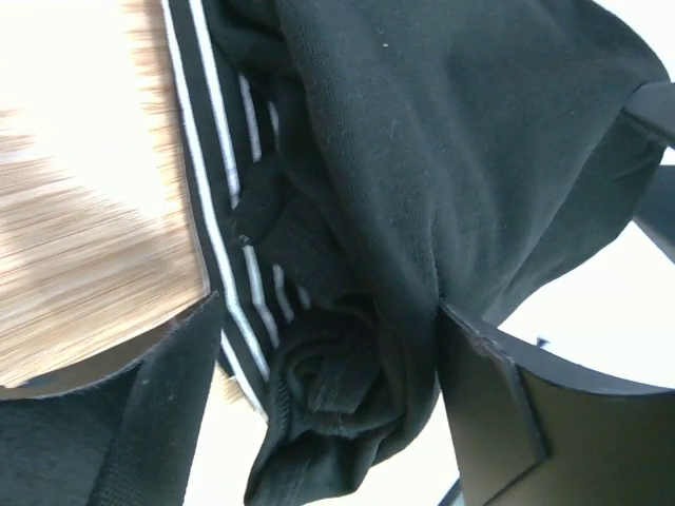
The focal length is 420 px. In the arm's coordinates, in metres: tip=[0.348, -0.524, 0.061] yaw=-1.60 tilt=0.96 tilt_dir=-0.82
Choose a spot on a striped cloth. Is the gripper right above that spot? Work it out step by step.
Striped cloth: at (216, 210)
Going straight down, the gripper lands at: (329, 305)
Gap right in the picture ≈ -0.024 m
Gap up in the picture ≈ 0.034 m
Picture right, in the arm's axes = (cos(yaw), sin(yaw)) = (cos(-1.60), sin(-1.60)) = (-0.029, -1.000)
Picture up, in the arm's axes = (-sin(yaw), cos(yaw)) = (1.000, -0.029)
Move = gap right × picture right + gap up × picture up = -0.024 × (-0.029, -1.000) + 0.034 × (1.000, -0.029) = (0.035, 0.023) m
Target = tip + move = (0.348, -0.524) + (0.035, 0.023) = (0.383, -0.501) m
Distance to move = √(0.035² + 0.023²) = 0.042 m
Lined up (within 0.02 m)? 0.042 ≥ 0.02, so no
